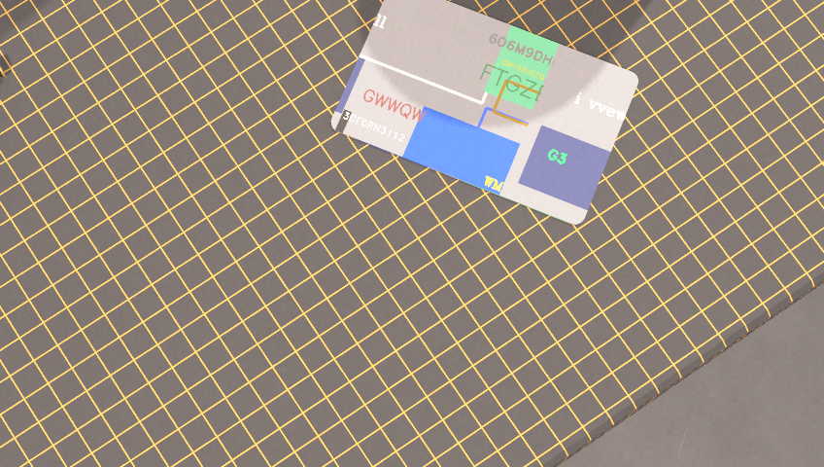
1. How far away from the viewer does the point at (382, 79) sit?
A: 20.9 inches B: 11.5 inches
A
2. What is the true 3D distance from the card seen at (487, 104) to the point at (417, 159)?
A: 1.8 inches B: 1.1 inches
B
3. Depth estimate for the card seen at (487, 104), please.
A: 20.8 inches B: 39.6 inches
A
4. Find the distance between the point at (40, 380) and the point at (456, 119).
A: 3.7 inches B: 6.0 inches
B
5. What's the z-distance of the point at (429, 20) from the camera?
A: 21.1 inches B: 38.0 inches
A
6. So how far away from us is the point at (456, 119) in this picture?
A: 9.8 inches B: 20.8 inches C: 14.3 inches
B
